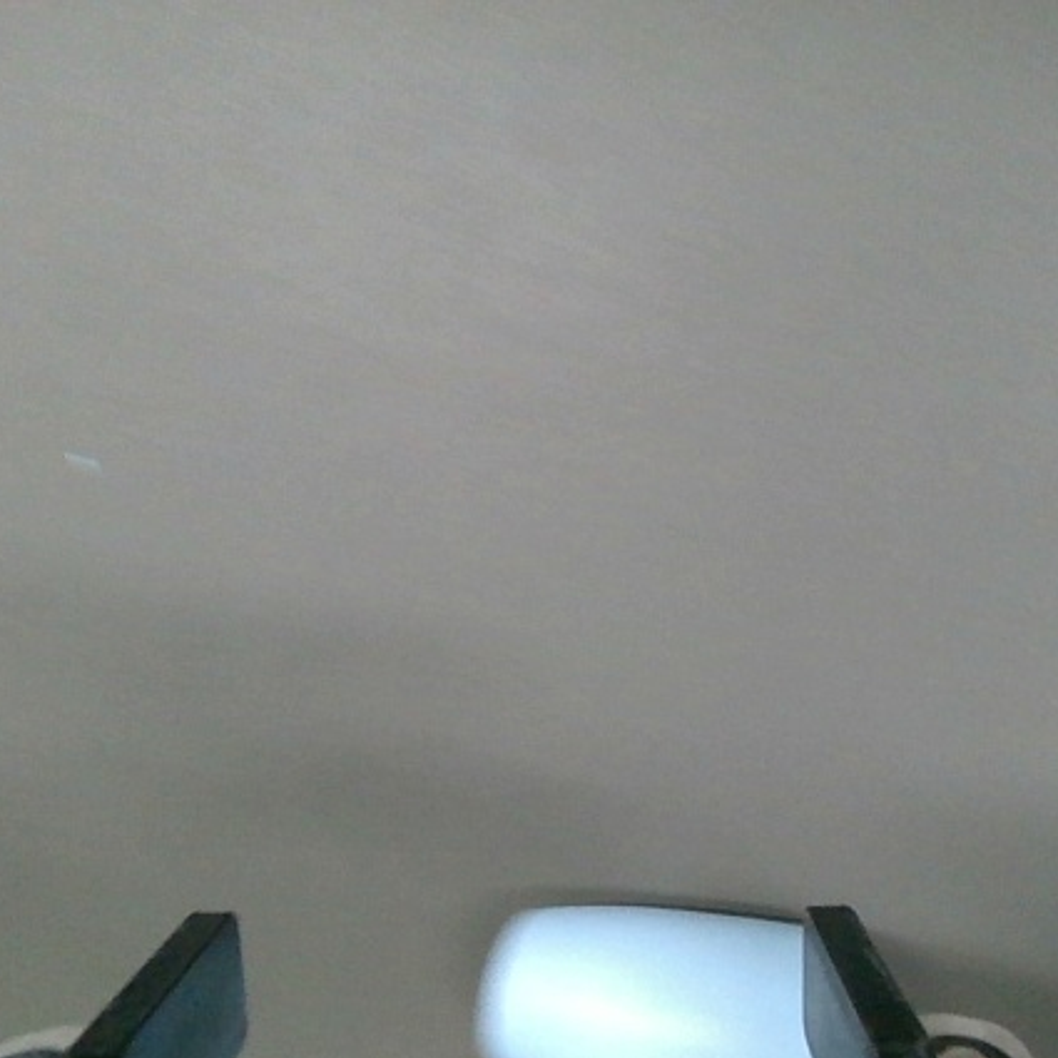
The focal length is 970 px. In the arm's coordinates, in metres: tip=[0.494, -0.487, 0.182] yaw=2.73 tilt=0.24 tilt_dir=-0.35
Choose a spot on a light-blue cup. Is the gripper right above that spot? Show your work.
Light-blue cup: pixel (653, 1034)
Spot straight below the gripper: (683, 728)
Error right in the image ≈ 0.001 m
Error up in the image ≈ -0.079 m
Image right, in the arm's axes = (cos(yaw), sin(yaw)) = (cos(2.73), sin(2.73)) = (-0.916, 0.400)
Image up, in the arm's axes = (-sin(yaw), cos(yaw)) = (-0.400, -0.916)
Move = error right × image right + error up × image up = 0.001 × (-0.916, 0.400) + (-0.079) × (-0.400, -0.916) = (0.031, 0.073) m
Goal = tip + move = (0.494, -0.487) + (0.031, 0.073) = (0.525, -0.414) m
Distance to move = √(0.031² + 0.073²) = 0.079 m
Lined up (within 0.02 m)? 0.079 ≥ 0.02, so no
